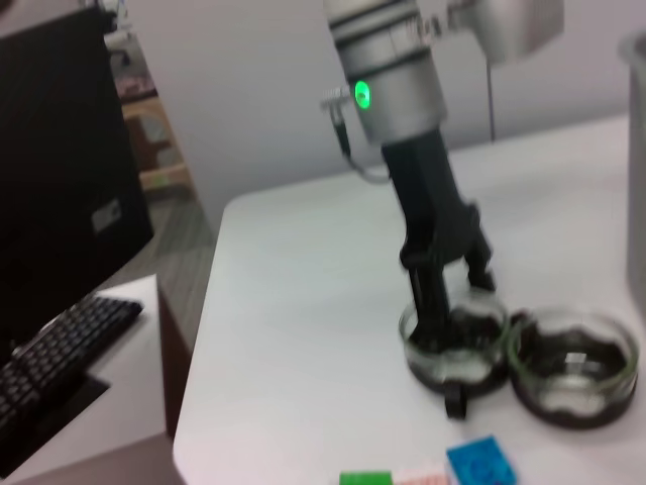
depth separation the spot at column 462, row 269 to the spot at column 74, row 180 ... 242 mm
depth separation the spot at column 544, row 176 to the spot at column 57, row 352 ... 214 mm
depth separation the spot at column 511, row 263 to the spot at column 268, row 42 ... 184 mm
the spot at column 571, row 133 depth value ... 709 mm
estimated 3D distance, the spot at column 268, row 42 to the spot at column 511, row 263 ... 387 mm
